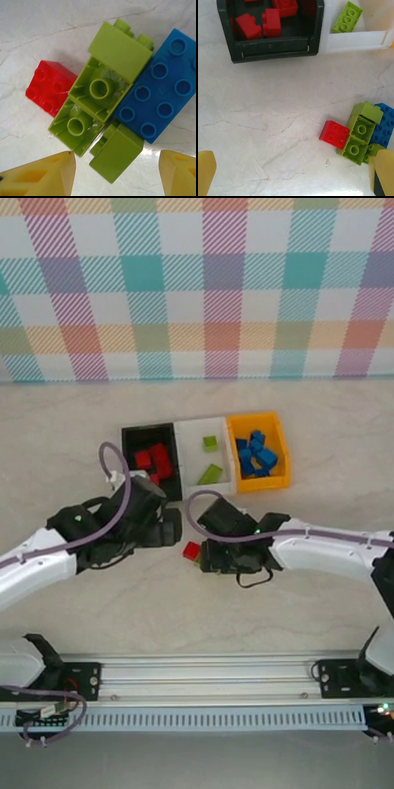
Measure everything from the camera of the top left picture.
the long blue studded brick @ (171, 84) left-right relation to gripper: right
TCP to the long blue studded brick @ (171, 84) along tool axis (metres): 0.019
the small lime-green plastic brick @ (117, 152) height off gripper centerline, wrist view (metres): up: 0.001
